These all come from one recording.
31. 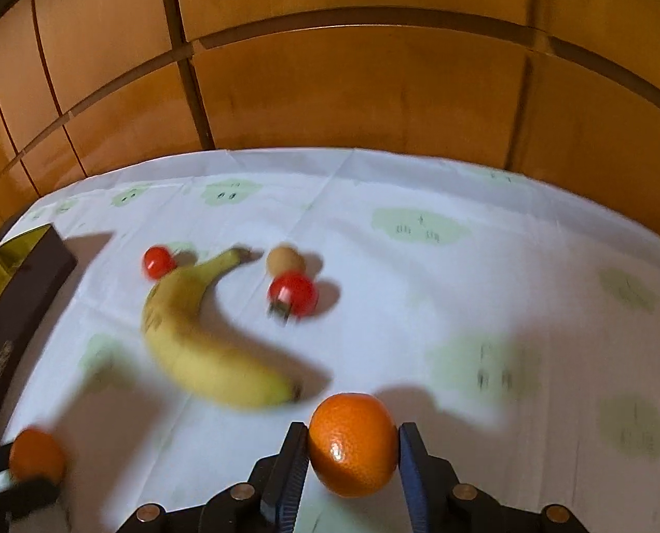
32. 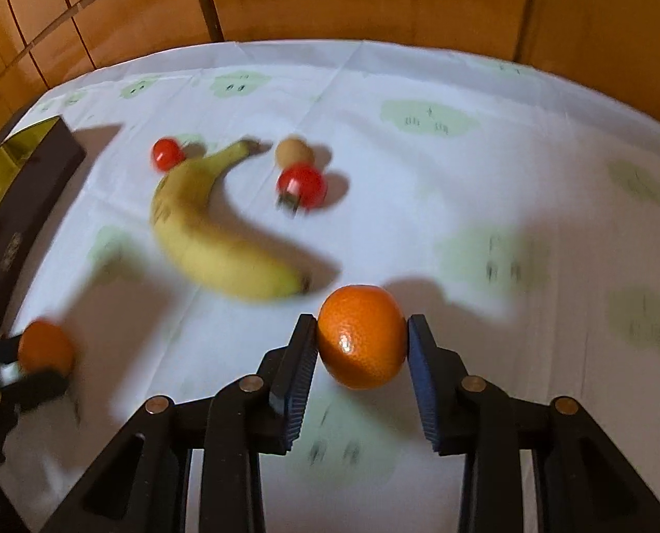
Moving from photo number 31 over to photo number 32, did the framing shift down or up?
Down

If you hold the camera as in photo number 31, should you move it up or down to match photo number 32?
Down

